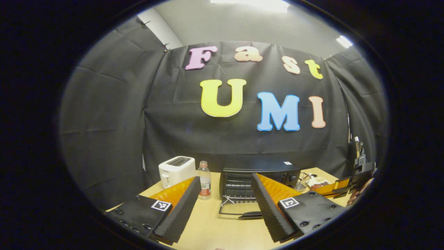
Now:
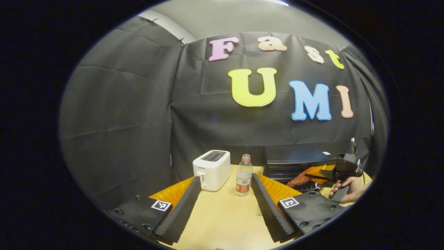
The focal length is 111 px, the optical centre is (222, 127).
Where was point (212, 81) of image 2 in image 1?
[184, 90]
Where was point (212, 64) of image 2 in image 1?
[188, 73]
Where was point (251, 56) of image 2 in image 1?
[225, 67]
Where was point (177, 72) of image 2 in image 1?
[155, 78]
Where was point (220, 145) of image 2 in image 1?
[187, 151]
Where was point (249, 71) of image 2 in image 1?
[219, 82]
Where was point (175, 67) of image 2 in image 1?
[153, 73]
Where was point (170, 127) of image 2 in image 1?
[142, 132]
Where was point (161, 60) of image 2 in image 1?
[141, 66]
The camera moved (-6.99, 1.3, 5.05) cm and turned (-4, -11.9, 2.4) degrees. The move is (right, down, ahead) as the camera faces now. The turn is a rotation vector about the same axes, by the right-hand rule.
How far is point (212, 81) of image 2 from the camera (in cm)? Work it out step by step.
In image 1: (184, 90)
Lens distortion: too large to triangulate
Depth ≈ 78.4 cm
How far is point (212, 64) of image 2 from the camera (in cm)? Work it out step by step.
In image 1: (188, 73)
Lens distortion: too large to triangulate
Depth ≈ 79.1 cm
